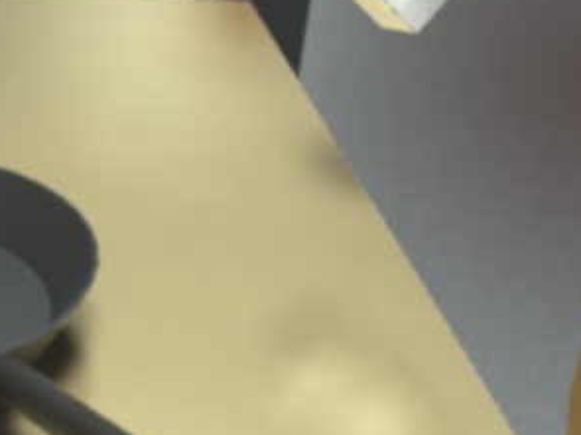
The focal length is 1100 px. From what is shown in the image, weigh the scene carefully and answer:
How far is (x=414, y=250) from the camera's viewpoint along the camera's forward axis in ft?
7.91

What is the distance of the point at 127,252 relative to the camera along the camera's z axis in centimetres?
72.1

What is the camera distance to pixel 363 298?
2.347 feet

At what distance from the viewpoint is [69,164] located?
2.688ft

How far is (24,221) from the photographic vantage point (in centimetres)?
69.2
